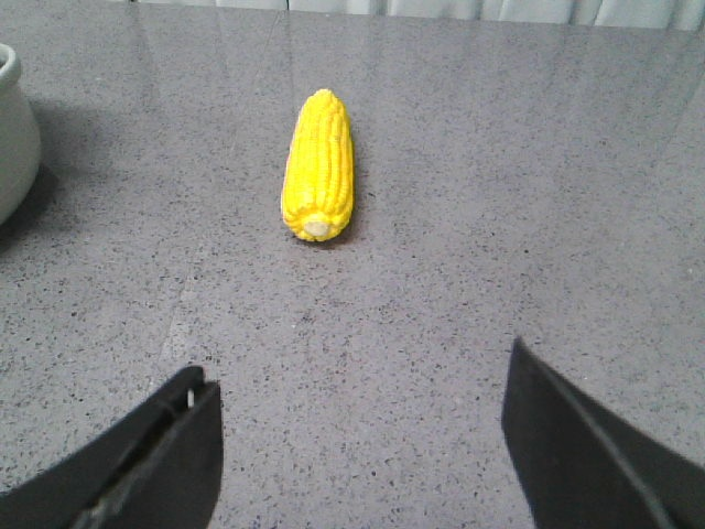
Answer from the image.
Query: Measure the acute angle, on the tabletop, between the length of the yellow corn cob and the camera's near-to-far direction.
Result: 0 deg
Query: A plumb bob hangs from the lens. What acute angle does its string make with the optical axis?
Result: 44 deg
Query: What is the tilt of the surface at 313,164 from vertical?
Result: 86 deg
